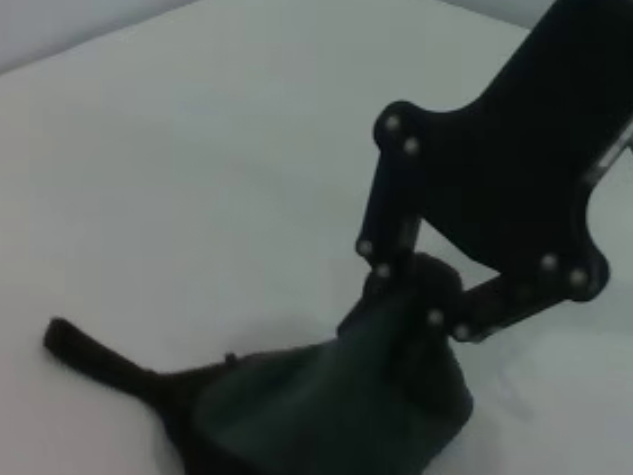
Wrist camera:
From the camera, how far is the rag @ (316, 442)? 42.3 cm
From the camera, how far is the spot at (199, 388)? 45.1 cm
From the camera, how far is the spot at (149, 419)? 45.3 cm
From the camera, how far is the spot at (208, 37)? 77.0 cm
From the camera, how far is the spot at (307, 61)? 76.6 cm
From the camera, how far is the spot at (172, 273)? 53.7 cm
